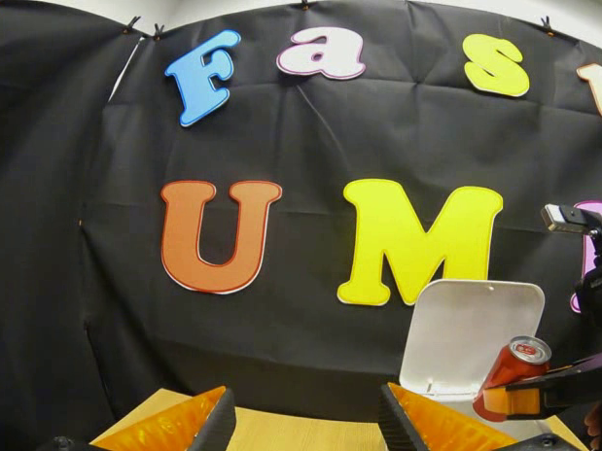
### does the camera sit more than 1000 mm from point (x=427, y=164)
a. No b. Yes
a

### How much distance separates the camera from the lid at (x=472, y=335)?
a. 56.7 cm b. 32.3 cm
b

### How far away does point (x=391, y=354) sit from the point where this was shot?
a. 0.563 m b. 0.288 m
a

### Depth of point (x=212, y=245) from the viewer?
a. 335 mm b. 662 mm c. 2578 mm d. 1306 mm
b

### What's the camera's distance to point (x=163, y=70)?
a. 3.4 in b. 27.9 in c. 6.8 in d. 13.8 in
b

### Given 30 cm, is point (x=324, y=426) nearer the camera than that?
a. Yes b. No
b

